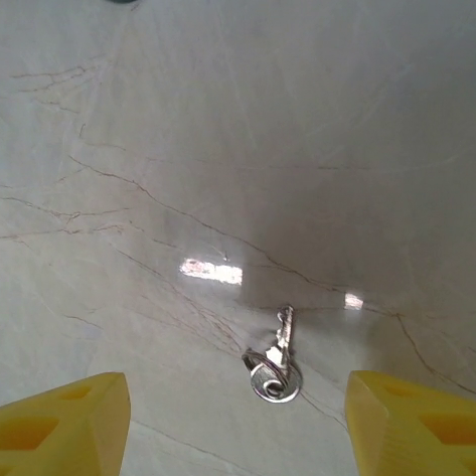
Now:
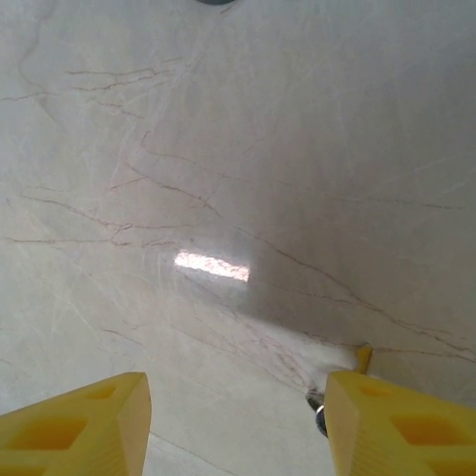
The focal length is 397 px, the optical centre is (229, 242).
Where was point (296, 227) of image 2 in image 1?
[215, 200]
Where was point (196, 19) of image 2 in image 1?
[112, 18]
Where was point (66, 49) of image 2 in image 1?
[9, 56]
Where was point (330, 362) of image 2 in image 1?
[260, 326]
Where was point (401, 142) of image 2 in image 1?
[290, 112]
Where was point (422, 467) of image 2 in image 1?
on the gripper
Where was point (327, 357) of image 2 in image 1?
[256, 322]
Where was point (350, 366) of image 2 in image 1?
[278, 328]
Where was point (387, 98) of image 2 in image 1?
[274, 73]
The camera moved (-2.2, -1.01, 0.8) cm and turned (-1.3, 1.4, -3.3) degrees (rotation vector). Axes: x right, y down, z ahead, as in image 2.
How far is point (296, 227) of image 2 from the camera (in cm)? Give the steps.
Same point in image 1: (215, 200)
Lens distortion: small
With the camera's turn undone = (215, 200) rotated by (1.3, -1.4, 3.3) degrees = (208, 190)
Shift in x = 208 - 296 = -88 px
Pixels from centre = 208 - 229 = -21 px
Depth = (focal length * move right - pixels from centre * move ahead) / shift = (397 * (-2.2) - (-21) * 0.8) / (-88) = (-873.4 - (-16.8)) / (-88) = -856.6 / (-88) = 9.7 cm
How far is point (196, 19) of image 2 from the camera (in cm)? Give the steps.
Same point in image 1: (112, 18)
Lens distortion: small
With the camera's turn undone = (112, 18) rotated by (1.3, -1.4, 3.3) degrees = (113, -3)
Shift in x = 113 - 196 = -83 px
Pixels from centre = 113 - 229 = -116 px
Depth = (focal length * move right - pixels from centre * move ahead) / shift = (397 * (-2.2) - (-116) * 0.8) / (-83) = (-873.4 - (-92.8)) / (-83) = -780.6 / (-83) = 9.4 cm
